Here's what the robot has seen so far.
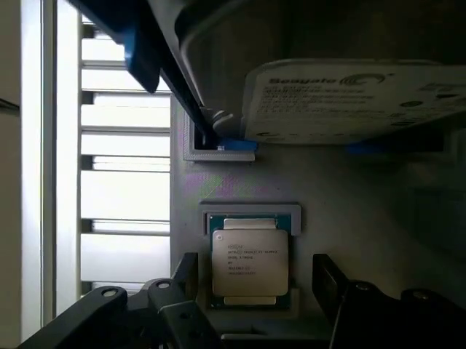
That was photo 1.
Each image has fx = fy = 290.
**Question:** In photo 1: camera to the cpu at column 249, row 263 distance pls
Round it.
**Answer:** Roughly 15 cm.

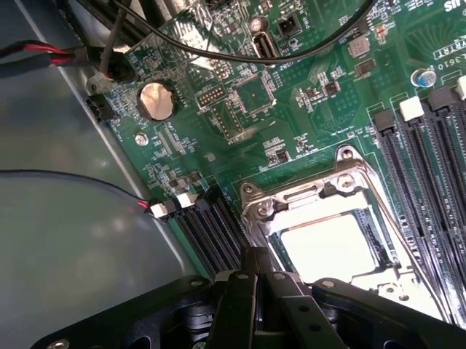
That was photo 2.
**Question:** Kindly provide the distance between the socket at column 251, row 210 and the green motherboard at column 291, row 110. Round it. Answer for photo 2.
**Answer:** Approximately 6 cm.

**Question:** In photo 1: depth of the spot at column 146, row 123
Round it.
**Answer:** The spot at column 146, row 123 sits about 17 cm away.

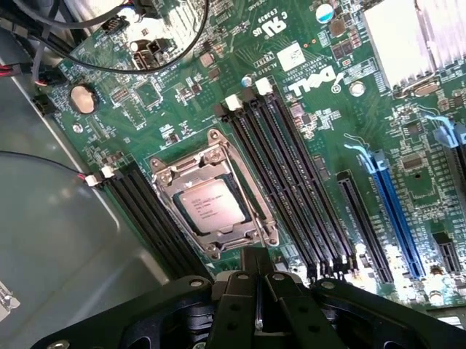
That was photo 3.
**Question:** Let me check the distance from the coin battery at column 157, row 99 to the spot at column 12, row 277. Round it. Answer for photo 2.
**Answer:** Looks like 10 cm.

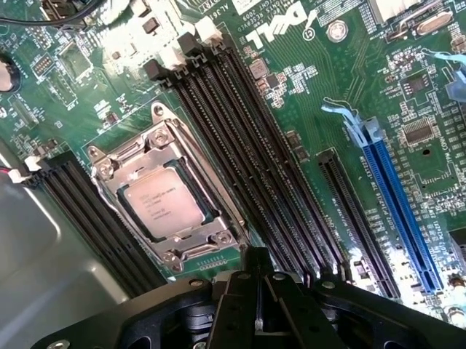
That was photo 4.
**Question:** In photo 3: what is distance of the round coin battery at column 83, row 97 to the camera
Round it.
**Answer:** The round coin battery at column 83, row 97 sits about 21 cm away.

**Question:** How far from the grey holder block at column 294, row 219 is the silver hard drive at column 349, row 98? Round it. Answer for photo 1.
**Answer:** approx 10 cm

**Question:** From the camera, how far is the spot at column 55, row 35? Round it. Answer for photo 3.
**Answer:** The camera is 21 cm from the spot at column 55, row 35.

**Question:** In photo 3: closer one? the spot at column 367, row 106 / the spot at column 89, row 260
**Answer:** Pretty sure it's the spot at column 367, row 106.

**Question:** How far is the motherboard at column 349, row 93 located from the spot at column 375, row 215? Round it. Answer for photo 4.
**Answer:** Estimated: 6 cm.

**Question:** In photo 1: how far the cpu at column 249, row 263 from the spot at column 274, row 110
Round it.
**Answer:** Somewhere around 10 cm.

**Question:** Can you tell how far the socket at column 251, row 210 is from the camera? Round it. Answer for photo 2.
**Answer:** Its depth is about 17 cm.

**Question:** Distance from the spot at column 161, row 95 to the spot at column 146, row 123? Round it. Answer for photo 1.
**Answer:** That's roughly 2 cm.

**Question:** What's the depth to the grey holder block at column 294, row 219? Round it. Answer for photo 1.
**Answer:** Looks like 16 cm.

